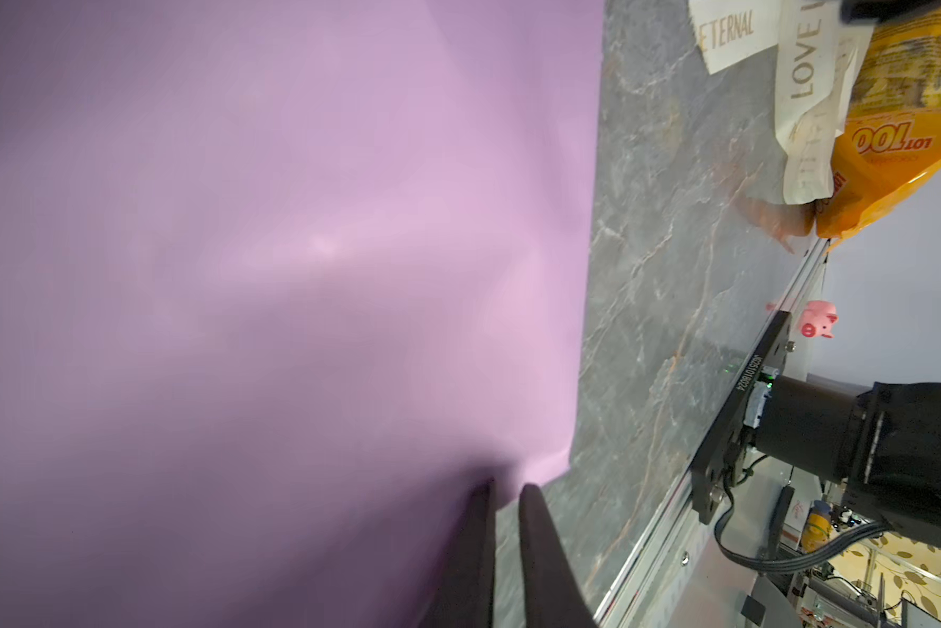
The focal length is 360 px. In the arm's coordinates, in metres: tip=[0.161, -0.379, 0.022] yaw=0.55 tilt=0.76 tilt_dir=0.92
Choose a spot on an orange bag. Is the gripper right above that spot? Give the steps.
Orange bag: at (897, 131)
Going straight down, the gripper lands at: (474, 492)
Error right in the image ≈ 0.352 m
Error up in the image ≈ 0.132 m
Image right, in the arm's axes = (cos(yaw), sin(yaw)) = (cos(0.55), sin(0.55)) = (0.853, 0.523)
Image up, in the arm's axes = (-sin(yaw), cos(yaw)) = (-0.523, 0.853)
Move = error right · image right + error up · image up = 0.352 · (0.853, 0.523) + 0.132 · (-0.523, 0.853) = (0.231, 0.297) m
New position = tip + move = (0.161, -0.379) + (0.231, 0.297) = (0.392, -0.082) m
Length of the move = √(0.231² + 0.297²) = 0.376 m
Lined up (within 0.02 m)? 0.376 ≥ 0.02, so no
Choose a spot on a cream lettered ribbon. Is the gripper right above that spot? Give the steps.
Cream lettered ribbon: at (732, 32)
Going straight down, the gripper lands at: (474, 492)
Error right in the image ≈ 0.135 m
Error up in the image ≈ 0.144 m
Image right, in the arm's axes = (cos(yaw), sin(yaw)) = (cos(0.55), sin(0.55)) = (0.853, 0.523)
Image up, in the arm's axes = (-sin(yaw), cos(yaw)) = (-0.523, 0.853)
Move = error right · image right + error up · image up = 0.135 · (0.853, 0.523) + 0.144 · (-0.523, 0.853) = (0.040, 0.193) m
New position = tip + move = (0.161, -0.379) + (0.040, 0.193) = (0.201, -0.186) m
Length of the move = √(0.040² + 0.193²) = 0.197 m
Lined up (within 0.02 m)? 0.197 ≥ 0.02, so no
